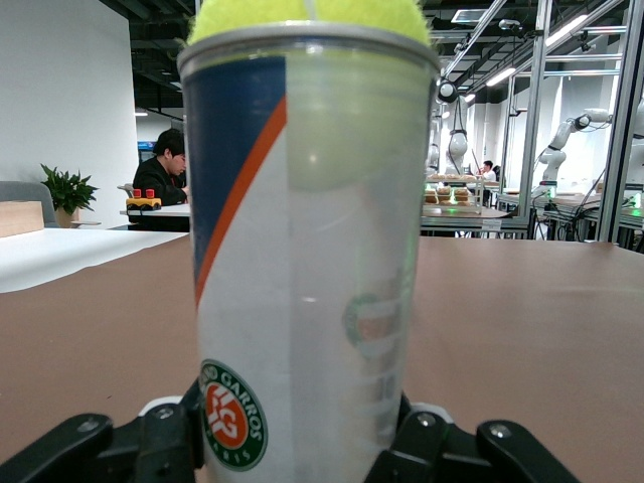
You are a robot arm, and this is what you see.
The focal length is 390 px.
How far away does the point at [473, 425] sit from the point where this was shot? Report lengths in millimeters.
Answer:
287
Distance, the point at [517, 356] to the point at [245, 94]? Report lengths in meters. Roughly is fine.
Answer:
0.41
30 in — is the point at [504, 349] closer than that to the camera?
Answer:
yes
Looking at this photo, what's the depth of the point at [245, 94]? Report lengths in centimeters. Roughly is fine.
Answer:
8
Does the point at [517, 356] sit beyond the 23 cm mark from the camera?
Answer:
yes
